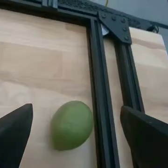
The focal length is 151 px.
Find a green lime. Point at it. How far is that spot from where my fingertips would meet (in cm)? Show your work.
Where the fingertips would meet: pixel (78, 110), depth ≈ 10.9 cm
Green lime: pixel (72, 124), depth ≈ 16.2 cm
Ahead = object depth − fingertip depth = 16.2 − 10.9 = 5.3 cm
Right of the fingertips ≈ -0.2 cm
Down from the fingertips ≈ 2.5 cm
Total distance = √(ahead² + right² + down²) = √(5.3² + (-0.2)² + 2.5²) = 5.9 cm
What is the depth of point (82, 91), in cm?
22.5
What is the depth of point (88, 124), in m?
0.17
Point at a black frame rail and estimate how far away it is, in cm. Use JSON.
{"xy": [101, 93], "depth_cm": 21.5}
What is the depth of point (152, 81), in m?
0.27
